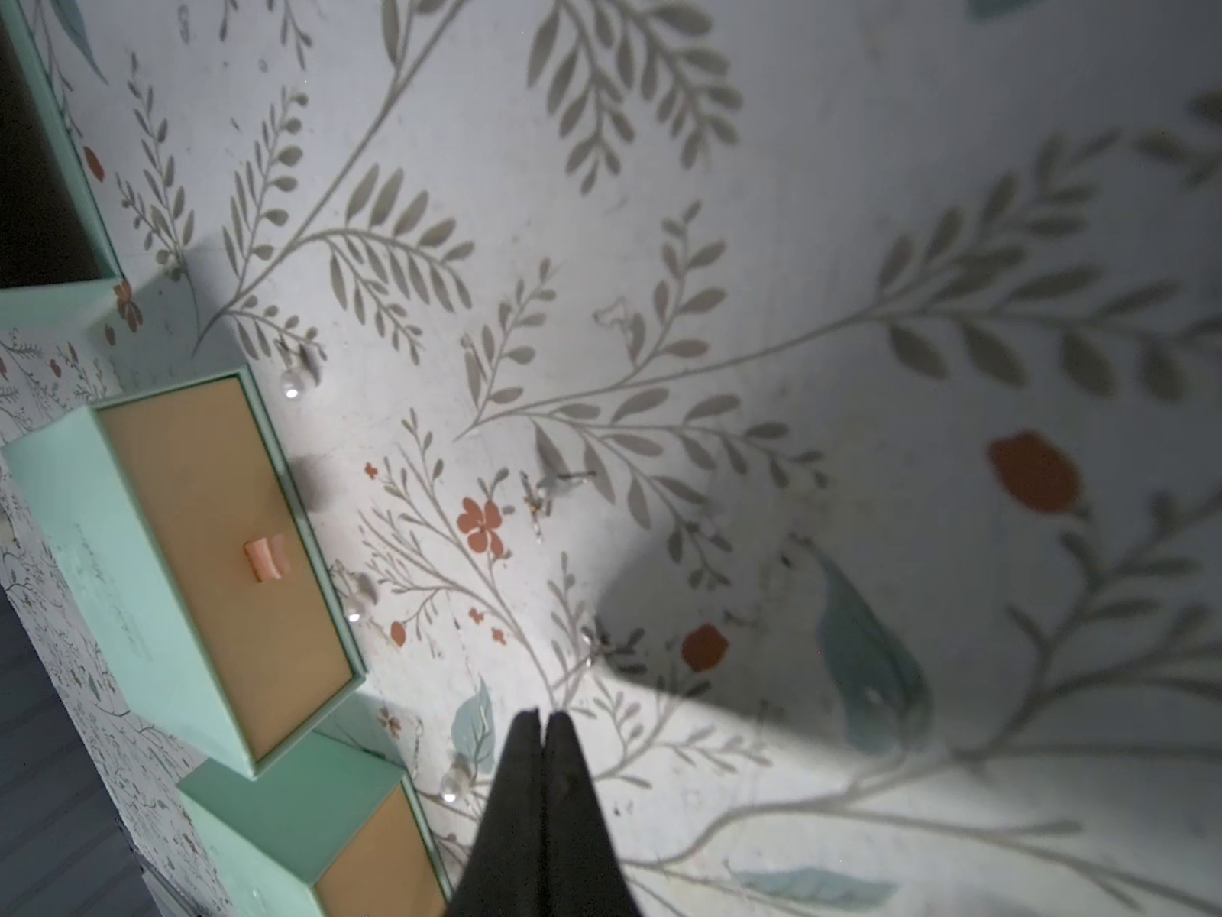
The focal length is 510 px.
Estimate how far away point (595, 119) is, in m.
0.069
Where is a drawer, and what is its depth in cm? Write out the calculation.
Position in the image: (156, 479)
Edge pixels: (118, 400), (290, 744)
Size in the image = √((290 - 118)² + (744 - 400)²) = 385 px
Physical size ≈ 8.9 cm
Depth = focal length × physical size / size in the image = 510 × 8.9 / 385 = 11.8 cm
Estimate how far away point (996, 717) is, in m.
0.066
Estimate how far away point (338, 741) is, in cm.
18.1
